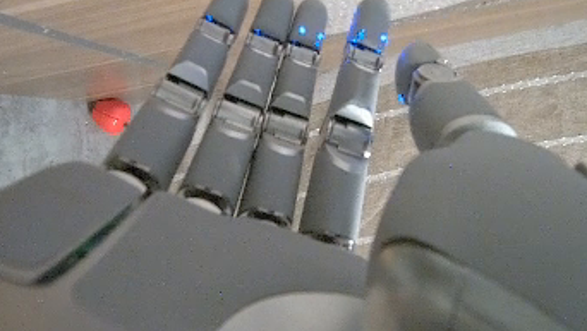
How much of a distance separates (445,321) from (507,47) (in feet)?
2.54

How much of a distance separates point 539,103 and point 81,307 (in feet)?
2.63

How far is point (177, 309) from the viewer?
59 millimetres

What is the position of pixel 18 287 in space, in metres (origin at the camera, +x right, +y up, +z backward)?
(-0.037, -0.015, -0.056)

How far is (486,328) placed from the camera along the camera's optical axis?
4.8cm

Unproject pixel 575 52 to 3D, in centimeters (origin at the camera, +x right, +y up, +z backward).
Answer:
(51.9, 19.3, -66.0)

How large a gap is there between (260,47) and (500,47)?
710 mm

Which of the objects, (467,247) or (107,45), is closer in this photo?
(467,247)

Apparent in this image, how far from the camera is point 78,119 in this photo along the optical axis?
2.117 feet

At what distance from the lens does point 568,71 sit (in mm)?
665

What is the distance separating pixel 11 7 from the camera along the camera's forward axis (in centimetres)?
27.4

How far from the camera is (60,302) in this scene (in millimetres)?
56

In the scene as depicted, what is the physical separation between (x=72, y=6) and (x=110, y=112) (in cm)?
43.3

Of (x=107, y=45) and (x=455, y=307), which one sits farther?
(x=107, y=45)

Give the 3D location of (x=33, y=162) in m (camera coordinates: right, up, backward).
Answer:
(-0.363, 0.007, -0.556)

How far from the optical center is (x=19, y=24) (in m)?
0.30

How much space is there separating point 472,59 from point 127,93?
62.3 centimetres

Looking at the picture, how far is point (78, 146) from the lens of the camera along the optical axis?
642 mm

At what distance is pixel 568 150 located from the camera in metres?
0.68

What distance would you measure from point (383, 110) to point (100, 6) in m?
0.55

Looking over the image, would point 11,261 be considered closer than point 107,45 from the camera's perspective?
Yes
